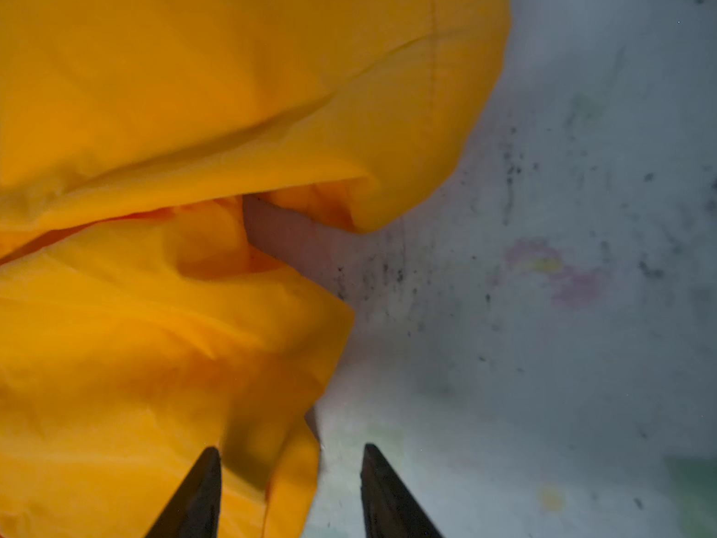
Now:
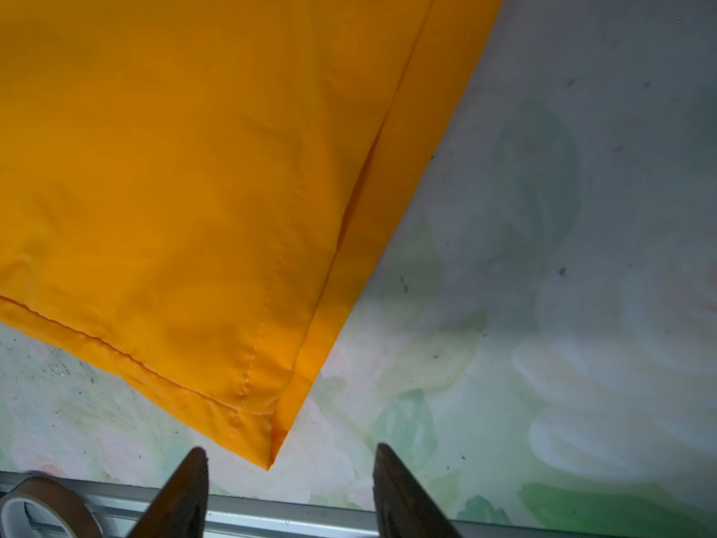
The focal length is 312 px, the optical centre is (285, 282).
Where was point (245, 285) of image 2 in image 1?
out of view
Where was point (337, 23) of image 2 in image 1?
[306, 480]
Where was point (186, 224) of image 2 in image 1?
out of view
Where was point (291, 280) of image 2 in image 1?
out of view
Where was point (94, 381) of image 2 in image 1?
out of view
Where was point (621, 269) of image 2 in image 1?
out of view
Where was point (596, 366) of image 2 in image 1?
out of view
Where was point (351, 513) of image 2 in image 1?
out of view
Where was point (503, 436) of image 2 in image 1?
out of view
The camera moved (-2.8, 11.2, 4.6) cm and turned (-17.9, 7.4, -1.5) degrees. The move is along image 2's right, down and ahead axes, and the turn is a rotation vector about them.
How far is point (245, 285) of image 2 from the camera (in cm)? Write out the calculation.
Same point in image 1: out of view, so can't triangulate
Depth ≈ 13.9 cm
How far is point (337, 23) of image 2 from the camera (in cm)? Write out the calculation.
Same point in image 1: (306, 480)
Lens distortion: small, but non-square pixels can throw off triangulation
Depth ≈ 10.1 cm
